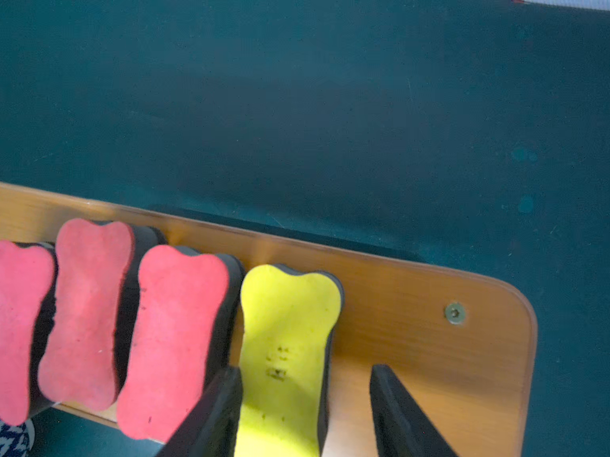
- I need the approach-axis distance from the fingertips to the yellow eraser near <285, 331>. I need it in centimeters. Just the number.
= 1.2
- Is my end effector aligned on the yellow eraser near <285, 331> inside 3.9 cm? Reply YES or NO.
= YES.
